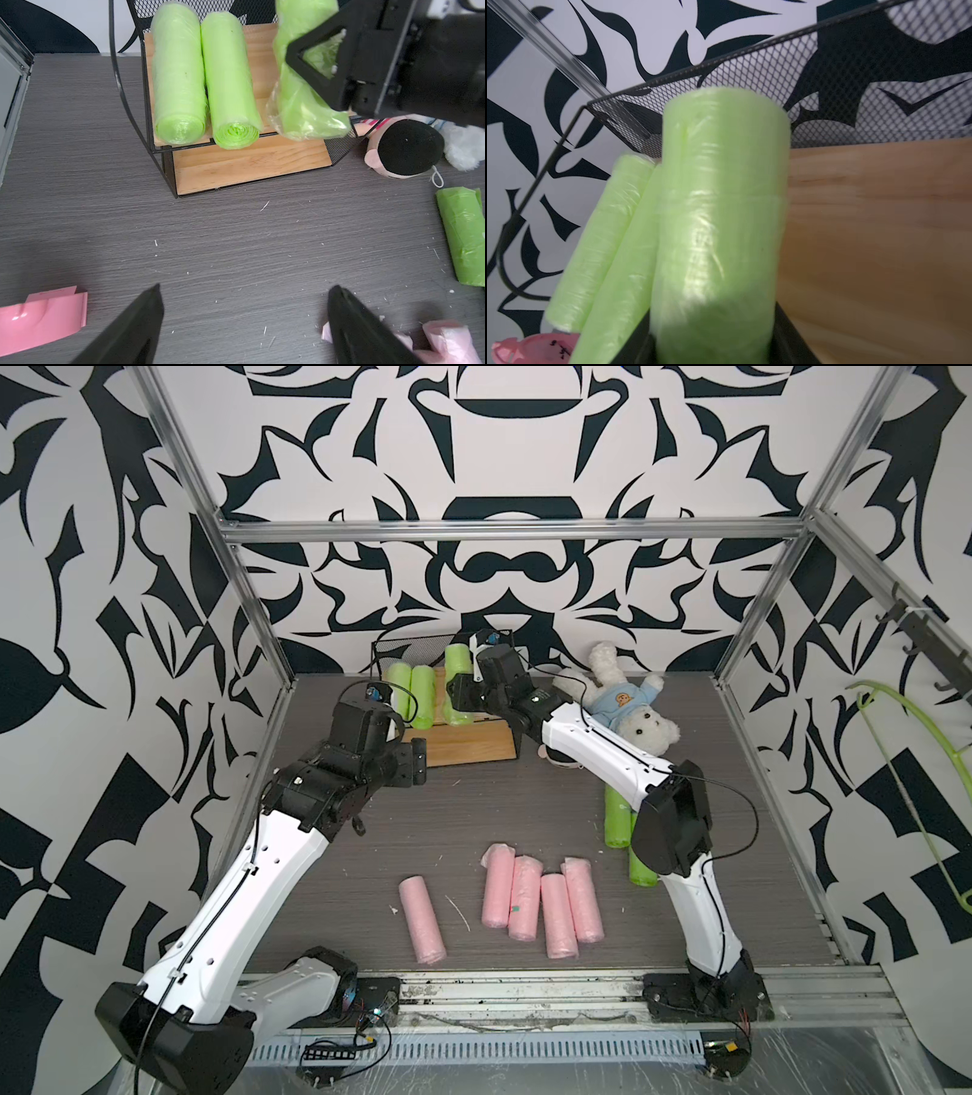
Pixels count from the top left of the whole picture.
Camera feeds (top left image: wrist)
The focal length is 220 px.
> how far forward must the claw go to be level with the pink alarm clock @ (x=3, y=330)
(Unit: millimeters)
Approx. 63 millimeters.
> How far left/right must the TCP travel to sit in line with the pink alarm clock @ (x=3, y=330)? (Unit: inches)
Probably 8.8 inches to the left.
